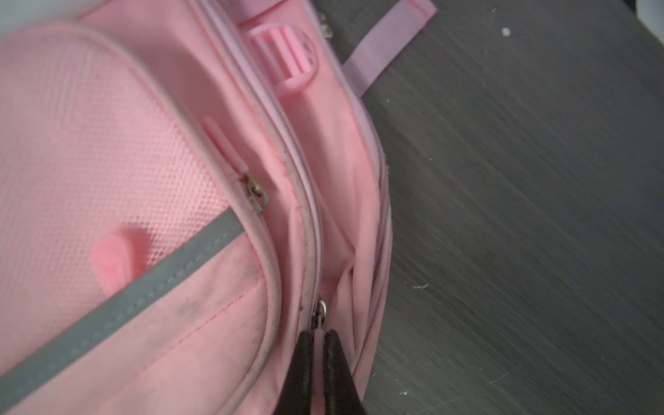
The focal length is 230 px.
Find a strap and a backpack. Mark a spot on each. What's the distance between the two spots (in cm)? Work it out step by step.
Strap: pixel (406, 18), depth ≈ 18.7 cm
Backpack: pixel (197, 225), depth ≈ 8.4 cm
Gap in the image plane ≈ 18.7 cm
Depth gap = 18.7 - 8.4 = 10.3 cm
Total distance = sqrt(gap in the image plane^2 + depth gap^2) = sqrt(18.7^2 + 10.3^2) = 21.3 cm
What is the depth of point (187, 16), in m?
0.084
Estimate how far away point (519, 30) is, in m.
0.199
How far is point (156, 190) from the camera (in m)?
0.081
